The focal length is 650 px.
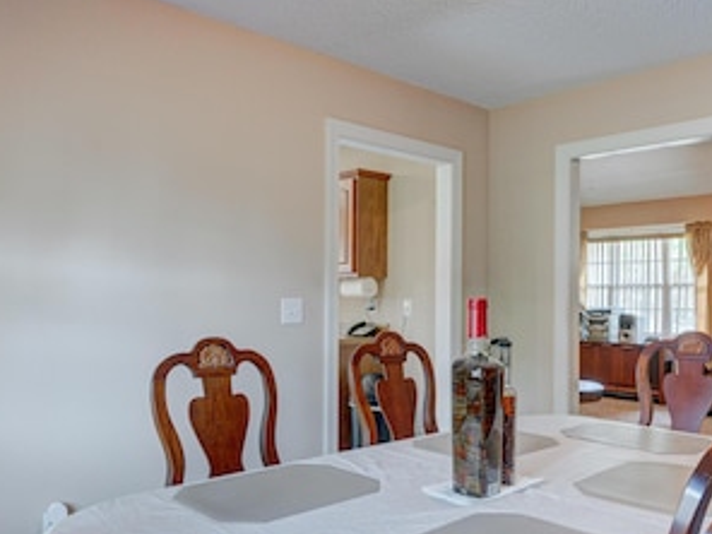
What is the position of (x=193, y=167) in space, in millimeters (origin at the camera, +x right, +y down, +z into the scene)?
(-691, -421, 2910)

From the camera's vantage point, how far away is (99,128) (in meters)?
2.66

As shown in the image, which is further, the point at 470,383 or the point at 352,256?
the point at 352,256

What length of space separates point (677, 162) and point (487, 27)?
14.8 feet

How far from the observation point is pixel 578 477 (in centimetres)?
166

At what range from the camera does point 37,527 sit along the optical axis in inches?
95.2

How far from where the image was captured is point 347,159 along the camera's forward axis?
480 cm

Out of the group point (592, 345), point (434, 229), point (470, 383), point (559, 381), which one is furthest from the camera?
point (592, 345)

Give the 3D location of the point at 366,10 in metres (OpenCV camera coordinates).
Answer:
(0.06, -1.08, 2.88)

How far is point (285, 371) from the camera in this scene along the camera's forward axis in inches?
125

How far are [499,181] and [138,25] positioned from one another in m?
2.33

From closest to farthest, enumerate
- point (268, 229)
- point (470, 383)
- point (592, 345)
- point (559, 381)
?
1. point (470, 383)
2. point (268, 229)
3. point (559, 381)
4. point (592, 345)

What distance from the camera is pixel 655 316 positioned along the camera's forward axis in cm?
809

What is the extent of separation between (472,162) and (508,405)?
2.79 metres

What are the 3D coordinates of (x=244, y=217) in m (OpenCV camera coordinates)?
(-0.50, -0.22, 3.07)

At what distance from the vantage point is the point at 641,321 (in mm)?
8152

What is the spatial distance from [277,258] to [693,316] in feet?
21.1

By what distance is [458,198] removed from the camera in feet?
13.2

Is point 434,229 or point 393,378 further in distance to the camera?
point 434,229

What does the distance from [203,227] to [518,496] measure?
1917 mm

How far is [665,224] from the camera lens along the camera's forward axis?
803 centimetres

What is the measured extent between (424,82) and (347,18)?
928mm

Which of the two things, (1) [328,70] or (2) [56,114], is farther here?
(1) [328,70]
